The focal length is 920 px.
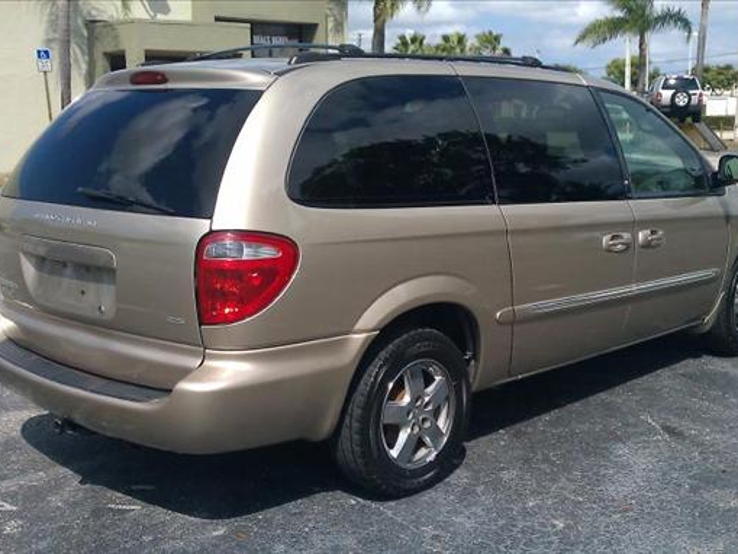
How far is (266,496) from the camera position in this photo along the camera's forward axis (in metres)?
3.94

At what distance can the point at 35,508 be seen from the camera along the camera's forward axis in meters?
3.89

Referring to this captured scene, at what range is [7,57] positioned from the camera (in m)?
23.8

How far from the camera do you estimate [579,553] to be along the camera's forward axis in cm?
339

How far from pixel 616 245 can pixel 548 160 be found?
611 millimetres

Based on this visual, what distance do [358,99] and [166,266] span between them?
1054 mm

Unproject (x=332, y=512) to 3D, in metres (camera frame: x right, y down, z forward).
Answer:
(-0.15, 0.96, 3.77)

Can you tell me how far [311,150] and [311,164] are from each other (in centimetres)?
6

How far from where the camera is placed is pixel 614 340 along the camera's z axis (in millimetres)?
4874

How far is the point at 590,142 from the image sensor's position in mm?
4696

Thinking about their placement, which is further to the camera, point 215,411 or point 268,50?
point 268,50

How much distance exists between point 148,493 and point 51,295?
0.95 m

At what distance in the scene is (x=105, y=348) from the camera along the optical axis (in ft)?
11.8

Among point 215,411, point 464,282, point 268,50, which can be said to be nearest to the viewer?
point 215,411

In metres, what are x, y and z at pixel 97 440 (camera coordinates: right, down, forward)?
(-1.36, 0.82, 4.67)

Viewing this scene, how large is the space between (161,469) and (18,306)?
97 centimetres

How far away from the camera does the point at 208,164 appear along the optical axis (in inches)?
135

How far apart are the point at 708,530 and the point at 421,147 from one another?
1.92 meters

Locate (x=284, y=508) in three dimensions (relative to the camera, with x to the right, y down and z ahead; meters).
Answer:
(-0.35, 0.96, 3.82)

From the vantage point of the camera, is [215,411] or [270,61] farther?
[270,61]

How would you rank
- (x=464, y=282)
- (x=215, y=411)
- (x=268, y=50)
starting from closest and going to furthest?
(x=215, y=411) < (x=464, y=282) < (x=268, y=50)

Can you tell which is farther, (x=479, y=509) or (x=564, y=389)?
(x=564, y=389)

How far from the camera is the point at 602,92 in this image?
4.95 meters
